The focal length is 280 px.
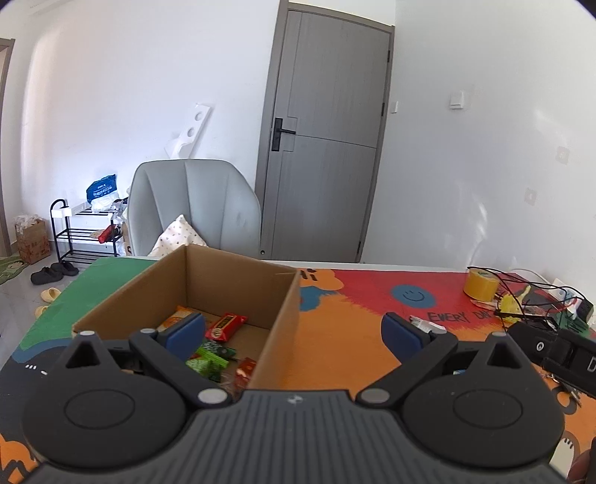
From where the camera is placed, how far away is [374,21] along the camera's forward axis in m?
1.47

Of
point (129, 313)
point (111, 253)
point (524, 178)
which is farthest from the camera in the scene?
point (111, 253)

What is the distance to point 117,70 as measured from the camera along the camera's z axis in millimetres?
1378

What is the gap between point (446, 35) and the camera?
0.97 metres

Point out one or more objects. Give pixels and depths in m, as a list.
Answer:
- grey door (328,141): 1.816 m
- grey chair (194,205): 0.897 m
- open cardboard box (282,319): 0.233 m
- red bar (226,327): 0.309 m

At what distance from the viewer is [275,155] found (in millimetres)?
1804

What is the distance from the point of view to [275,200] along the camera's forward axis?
192.8cm

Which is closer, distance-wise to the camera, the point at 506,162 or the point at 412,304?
the point at 412,304

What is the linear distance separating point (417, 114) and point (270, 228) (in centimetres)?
126.3

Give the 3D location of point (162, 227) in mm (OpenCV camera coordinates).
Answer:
(-414, -69, 808)

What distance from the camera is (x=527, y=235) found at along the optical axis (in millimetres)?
689

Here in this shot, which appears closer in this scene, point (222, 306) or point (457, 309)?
point (222, 306)

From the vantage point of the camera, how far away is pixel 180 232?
815mm

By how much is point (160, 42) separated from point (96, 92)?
601mm

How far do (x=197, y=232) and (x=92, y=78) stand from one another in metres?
1.75

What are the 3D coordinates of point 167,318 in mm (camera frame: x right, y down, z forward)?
(-155, 85, 310)

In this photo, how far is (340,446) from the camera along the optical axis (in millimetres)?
44

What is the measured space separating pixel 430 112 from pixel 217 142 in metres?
1.34
